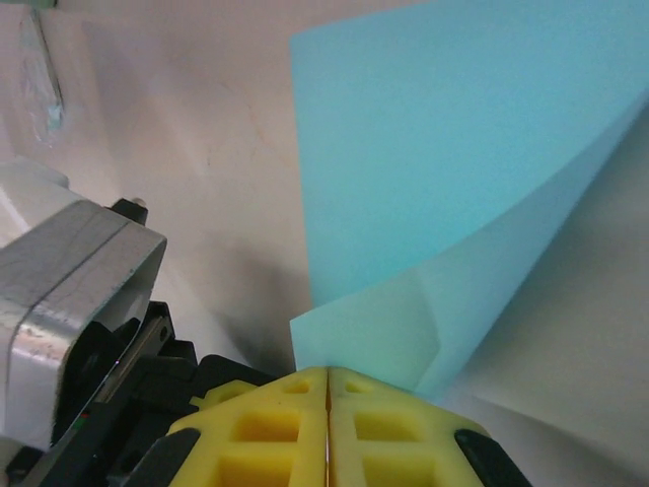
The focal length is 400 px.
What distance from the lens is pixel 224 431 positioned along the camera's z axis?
6.4 centimetres

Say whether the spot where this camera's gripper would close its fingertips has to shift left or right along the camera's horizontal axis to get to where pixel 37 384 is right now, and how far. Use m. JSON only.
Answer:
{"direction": "left", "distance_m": 0.055}

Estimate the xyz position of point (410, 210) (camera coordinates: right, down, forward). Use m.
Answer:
(0.021, -0.008, 0.095)

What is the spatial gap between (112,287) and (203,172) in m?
0.10

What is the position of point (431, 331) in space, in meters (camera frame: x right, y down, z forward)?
(0.025, 0.020, 0.093)

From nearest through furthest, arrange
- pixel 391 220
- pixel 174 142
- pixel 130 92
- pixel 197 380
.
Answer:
1. pixel 391 220
2. pixel 197 380
3. pixel 174 142
4. pixel 130 92

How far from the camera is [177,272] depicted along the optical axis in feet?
0.75

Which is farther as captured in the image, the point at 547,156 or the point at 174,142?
the point at 174,142

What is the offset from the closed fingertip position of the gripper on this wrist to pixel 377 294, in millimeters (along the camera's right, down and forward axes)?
(13, -21, 9)

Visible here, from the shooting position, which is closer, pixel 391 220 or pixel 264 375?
pixel 391 220

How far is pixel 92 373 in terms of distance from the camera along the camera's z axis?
0.09 metres

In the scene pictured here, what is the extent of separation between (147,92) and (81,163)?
0.18m

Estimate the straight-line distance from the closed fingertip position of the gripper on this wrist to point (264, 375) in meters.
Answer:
0.06

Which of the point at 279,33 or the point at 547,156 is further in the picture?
the point at 279,33

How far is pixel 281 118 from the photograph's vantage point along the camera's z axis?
12.6 centimetres

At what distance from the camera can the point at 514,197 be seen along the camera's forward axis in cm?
7.5

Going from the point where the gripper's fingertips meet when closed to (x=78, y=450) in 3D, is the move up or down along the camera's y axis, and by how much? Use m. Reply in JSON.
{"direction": "down", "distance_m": 0.023}

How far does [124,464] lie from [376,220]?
0.323 feet

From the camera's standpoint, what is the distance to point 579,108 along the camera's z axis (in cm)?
6.5

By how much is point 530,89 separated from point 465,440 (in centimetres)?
6.0

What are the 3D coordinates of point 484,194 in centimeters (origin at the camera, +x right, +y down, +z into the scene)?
(3.3, -1.0, 8.0)

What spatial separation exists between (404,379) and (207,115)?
124mm

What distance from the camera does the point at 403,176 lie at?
0.09 m

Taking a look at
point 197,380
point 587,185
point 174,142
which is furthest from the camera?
point 174,142

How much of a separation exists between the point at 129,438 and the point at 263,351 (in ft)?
0.21

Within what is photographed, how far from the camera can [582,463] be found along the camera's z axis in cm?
8.1

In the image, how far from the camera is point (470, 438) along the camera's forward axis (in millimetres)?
61
